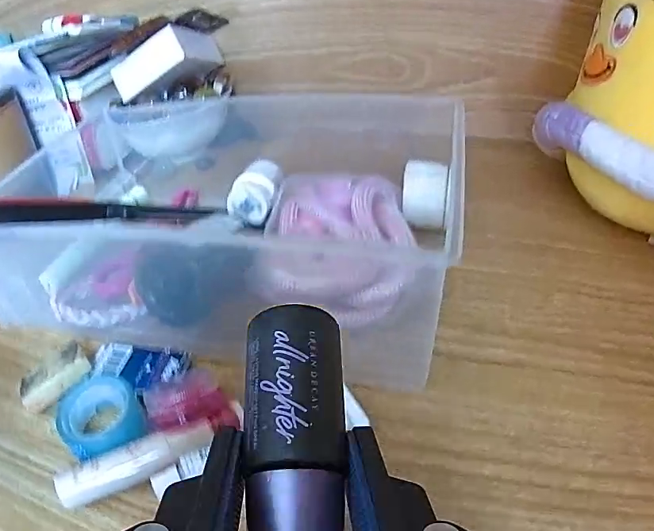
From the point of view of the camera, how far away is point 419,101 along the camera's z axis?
0.898 feet

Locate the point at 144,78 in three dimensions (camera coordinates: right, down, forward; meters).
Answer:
(-0.148, -0.160, 0.369)

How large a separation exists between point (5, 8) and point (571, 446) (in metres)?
0.655

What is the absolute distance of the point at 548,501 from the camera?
0.495ft

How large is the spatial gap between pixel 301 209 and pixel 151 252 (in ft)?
0.366

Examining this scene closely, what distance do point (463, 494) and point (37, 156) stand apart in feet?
0.988

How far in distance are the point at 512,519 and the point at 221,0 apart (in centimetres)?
43.8

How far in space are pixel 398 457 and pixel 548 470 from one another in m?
0.059

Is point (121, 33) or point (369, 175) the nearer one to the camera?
point (369, 175)

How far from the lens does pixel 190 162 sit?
1.113ft

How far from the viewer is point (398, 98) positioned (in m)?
0.279

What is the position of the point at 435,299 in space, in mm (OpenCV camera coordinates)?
(37, 11, 164)

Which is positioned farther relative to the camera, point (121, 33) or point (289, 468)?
point (121, 33)

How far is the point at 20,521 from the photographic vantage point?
0.153m

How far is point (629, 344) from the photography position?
0.677 ft

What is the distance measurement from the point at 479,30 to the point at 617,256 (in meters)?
0.209

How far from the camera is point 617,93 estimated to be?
8.91 inches

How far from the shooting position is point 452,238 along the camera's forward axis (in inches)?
6.21

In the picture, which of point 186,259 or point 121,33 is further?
point 121,33

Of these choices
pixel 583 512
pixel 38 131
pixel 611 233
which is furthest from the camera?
pixel 38 131

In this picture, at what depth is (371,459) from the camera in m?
0.097

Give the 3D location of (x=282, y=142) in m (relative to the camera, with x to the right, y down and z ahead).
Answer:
(-0.028, -0.080, 0.311)

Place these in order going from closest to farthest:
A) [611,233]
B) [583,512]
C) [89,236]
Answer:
[583,512] < [89,236] < [611,233]
